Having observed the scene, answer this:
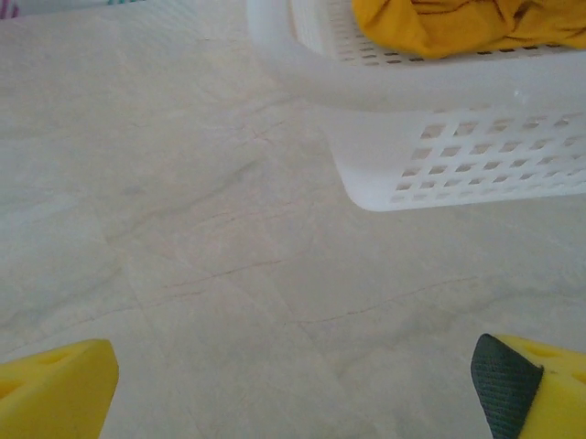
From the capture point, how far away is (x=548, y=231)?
0.177 m

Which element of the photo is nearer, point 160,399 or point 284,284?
point 160,399

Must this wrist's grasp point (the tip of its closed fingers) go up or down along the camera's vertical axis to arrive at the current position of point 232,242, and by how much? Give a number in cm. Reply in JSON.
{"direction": "up", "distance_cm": 2.4}

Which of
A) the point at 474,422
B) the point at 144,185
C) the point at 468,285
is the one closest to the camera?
the point at 474,422

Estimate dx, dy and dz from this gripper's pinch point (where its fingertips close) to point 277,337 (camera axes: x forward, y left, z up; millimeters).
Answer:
(65, 6, -16)

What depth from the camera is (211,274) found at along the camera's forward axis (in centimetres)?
17.8

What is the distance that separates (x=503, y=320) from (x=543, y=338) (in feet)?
0.052

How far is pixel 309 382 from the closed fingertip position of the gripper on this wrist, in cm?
6.2

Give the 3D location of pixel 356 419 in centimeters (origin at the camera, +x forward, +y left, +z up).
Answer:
(13.7, -2.6, -7.6)

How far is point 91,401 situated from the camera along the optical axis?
8.3 centimetres

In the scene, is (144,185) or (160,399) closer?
(160,399)

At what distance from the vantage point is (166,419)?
0.142 metres

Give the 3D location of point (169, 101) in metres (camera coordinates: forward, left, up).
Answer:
(0.260, 0.086, 0.086)

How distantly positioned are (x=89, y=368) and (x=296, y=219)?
126 mm

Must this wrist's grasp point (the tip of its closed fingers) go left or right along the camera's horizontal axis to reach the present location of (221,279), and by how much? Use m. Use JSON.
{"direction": "left", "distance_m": 0.035}

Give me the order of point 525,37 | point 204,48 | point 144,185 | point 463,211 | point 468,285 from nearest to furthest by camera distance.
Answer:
point 468,285 → point 463,211 → point 144,185 → point 525,37 → point 204,48

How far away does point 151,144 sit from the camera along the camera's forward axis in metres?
0.236

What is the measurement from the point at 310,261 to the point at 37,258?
147mm

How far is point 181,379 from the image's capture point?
151mm

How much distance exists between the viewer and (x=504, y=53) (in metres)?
0.253

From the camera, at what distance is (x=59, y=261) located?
0.621 feet

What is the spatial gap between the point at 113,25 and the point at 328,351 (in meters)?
0.351

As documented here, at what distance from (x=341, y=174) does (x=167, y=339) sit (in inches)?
4.79

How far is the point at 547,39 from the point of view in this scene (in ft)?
0.801

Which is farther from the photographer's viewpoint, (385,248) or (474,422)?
(385,248)

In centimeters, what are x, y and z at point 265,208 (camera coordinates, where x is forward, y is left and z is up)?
(19.8, 1.3, 0.6)

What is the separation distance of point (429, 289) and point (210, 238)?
112 mm
